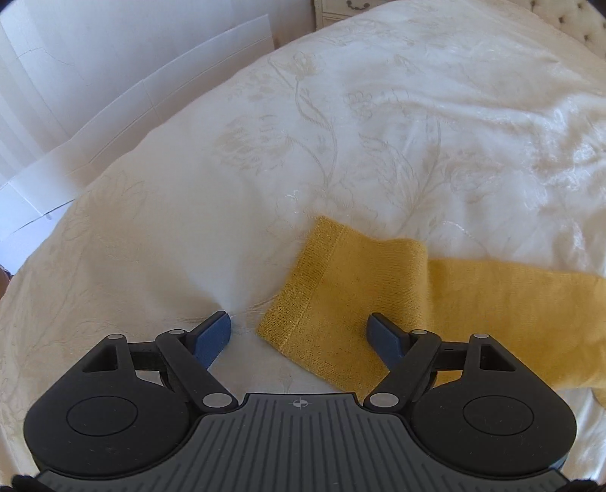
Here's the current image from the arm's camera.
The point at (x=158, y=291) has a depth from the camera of 0.135 meters.
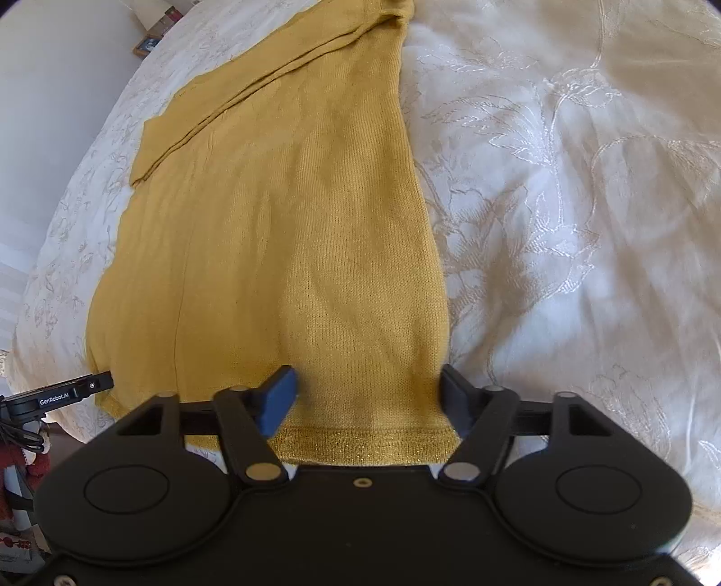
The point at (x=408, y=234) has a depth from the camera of 0.142 meters.
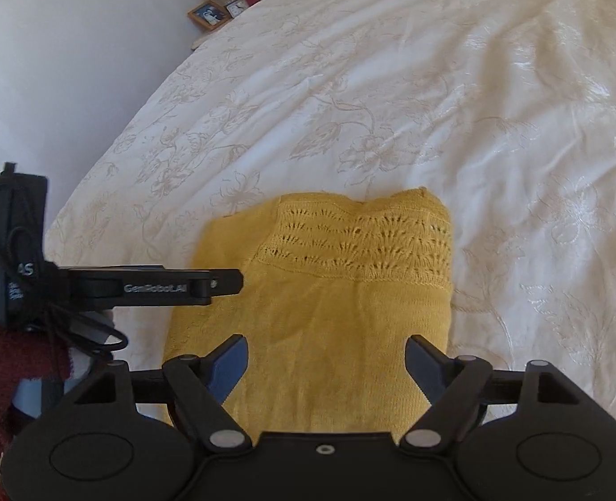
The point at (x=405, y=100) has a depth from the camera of 0.318 meters.
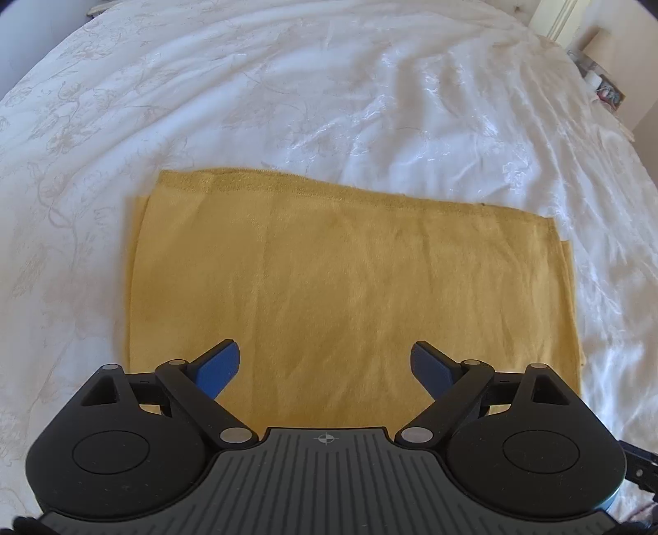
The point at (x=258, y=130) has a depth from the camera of 0.271 meters.
